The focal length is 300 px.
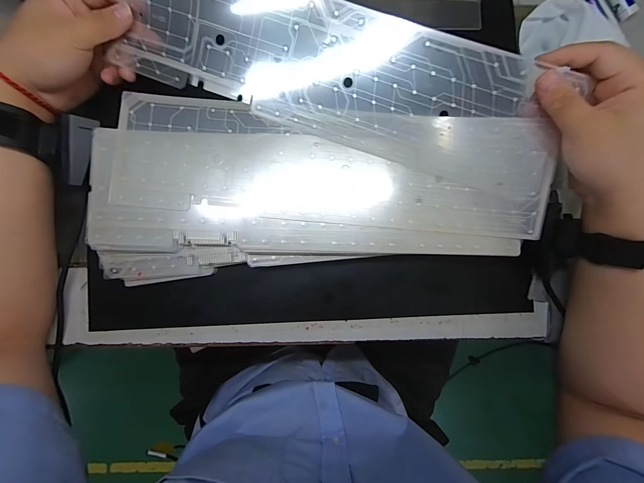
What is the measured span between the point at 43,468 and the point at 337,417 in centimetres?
26.9

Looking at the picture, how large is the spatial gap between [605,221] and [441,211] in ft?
0.440

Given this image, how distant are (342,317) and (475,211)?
0.570 feet

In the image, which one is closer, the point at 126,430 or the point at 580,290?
the point at 580,290

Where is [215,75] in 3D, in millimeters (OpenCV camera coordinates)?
(-101, -158, 288)

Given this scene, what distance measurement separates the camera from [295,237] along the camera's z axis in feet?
0.947

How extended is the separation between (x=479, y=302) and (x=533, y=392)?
0.406 m

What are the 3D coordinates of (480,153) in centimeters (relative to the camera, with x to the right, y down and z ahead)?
(15.3, -8.5, 28.7)

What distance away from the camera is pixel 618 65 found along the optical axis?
0.220 metres

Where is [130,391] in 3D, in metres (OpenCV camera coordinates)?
(-0.656, 0.518, 1.029)

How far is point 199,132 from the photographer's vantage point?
297mm

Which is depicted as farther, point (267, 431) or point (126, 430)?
point (126, 430)

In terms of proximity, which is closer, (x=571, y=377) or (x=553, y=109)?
(x=553, y=109)

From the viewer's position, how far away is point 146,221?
28.8 cm

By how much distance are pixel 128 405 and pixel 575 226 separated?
1299 millimetres

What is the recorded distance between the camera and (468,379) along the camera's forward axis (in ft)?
2.268

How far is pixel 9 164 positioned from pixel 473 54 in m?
0.414

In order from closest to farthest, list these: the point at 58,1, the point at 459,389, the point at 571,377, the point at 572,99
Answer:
the point at 572,99 → the point at 58,1 → the point at 571,377 → the point at 459,389

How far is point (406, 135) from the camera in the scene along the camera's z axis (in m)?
0.285

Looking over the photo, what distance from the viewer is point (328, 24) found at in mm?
266

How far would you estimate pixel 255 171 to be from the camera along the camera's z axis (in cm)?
29.0

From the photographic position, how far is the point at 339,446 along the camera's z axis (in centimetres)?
33.0

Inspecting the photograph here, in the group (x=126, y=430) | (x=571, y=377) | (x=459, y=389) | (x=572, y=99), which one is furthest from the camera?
(x=126, y=430)
